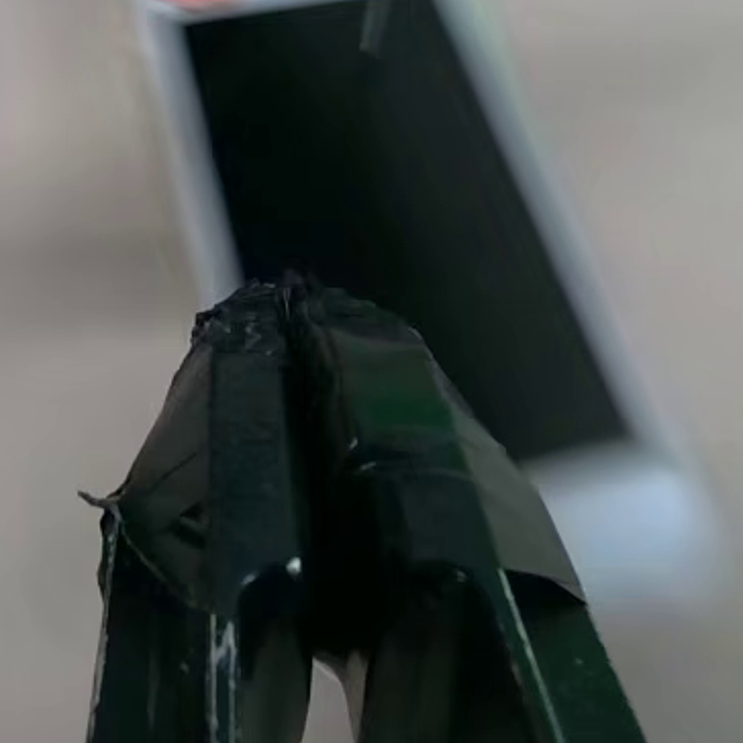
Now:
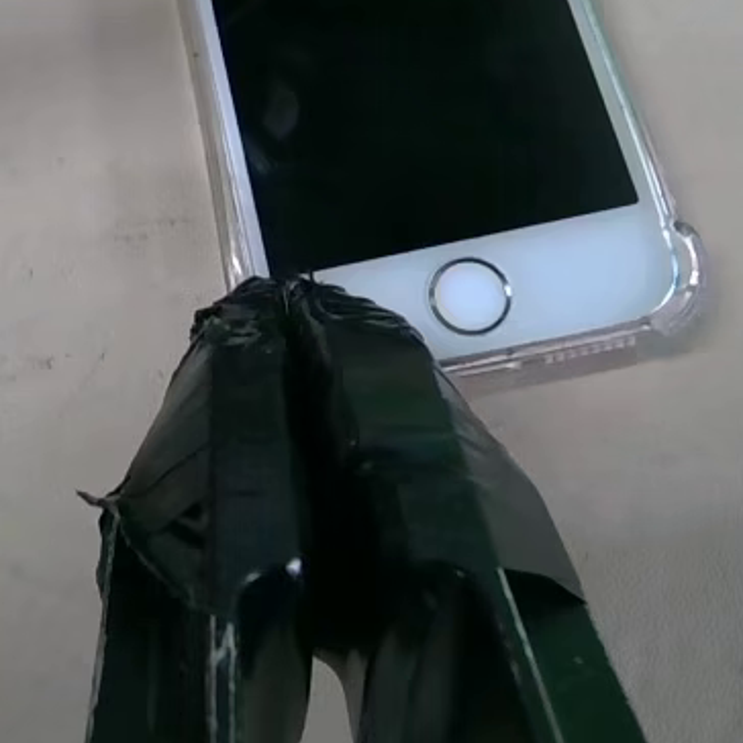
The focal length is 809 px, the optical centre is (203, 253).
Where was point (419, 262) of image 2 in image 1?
hidden
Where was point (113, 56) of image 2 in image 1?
[141, 276]
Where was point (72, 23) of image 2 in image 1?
[98, 239]
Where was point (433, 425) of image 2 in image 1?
on the gripper
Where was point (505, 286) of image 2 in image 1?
hidden
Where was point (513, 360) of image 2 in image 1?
hidden
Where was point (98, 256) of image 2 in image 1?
hidden
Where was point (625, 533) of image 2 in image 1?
out of view
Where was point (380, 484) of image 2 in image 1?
on the gripper
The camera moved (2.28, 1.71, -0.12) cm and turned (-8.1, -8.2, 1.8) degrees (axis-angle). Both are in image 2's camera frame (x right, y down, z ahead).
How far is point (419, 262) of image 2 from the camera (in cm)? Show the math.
In image 1: hidden, so can't triangulate
Depth ≈ 10.8 cm
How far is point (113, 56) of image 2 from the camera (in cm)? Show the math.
In image 1: (141, 276)
Lens distortion: small
Without the rotation = (141, 276) rotated by (8.1, 8.2, -1.8) degrees = (256, 161)
Shift in x = 256 - 113 = 143 px
Pixels from centre = 256 - 203 = 53 px
Depth = (focal length * move right - pixels from centre * move ahead) / shift = (809 * 2.28 - 53 * (-0.12)) / 143 = (1844.52 - (-6.36)) / 143 = 1850.88 / 143 = 12.9 cm
